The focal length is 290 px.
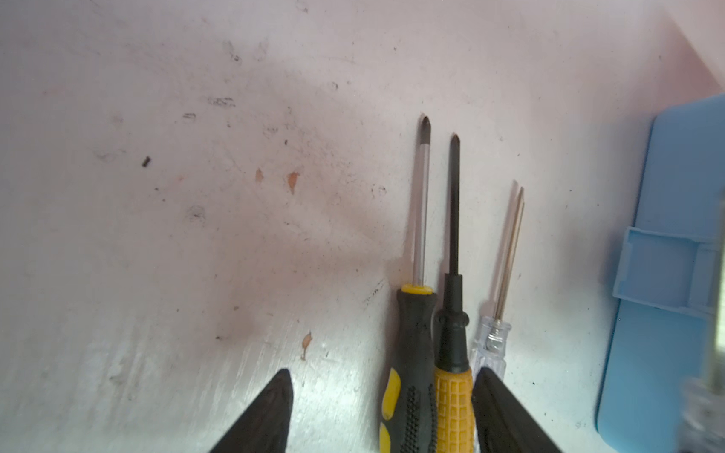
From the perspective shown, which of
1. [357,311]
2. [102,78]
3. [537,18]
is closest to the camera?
[102,78]

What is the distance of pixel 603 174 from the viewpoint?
0.194 m

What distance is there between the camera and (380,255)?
0.133 meters

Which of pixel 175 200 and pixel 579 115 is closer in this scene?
pixel 175 200

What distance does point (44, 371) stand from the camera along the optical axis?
0.094 meters

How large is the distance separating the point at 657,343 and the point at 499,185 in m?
0.158

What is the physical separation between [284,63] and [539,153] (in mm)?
151

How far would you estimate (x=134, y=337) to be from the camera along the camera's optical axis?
0.333 feet

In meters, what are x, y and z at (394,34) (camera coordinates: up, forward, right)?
(0.082, 0.129, 0.015)

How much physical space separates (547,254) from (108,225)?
216 mm

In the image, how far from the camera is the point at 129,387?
0.102 meters

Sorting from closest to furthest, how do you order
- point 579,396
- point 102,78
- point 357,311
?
point 102,78 → point 357,311 → point 579,396

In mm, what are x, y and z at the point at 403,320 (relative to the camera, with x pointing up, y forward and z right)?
(-39, 127, 19)

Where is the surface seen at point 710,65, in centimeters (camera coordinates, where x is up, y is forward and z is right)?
(14.5, 25.1, 33.6)

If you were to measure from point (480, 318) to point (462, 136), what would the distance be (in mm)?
95

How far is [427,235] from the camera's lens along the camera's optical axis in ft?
0.466

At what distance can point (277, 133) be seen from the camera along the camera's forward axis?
0.374ft

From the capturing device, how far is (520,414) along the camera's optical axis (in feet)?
0.230

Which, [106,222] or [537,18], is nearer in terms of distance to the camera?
[106,222]

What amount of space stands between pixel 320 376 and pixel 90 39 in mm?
136

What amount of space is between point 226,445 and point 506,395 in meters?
0.072

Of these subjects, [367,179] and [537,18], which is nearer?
[367,179]

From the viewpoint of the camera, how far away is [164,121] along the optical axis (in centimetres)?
10.1
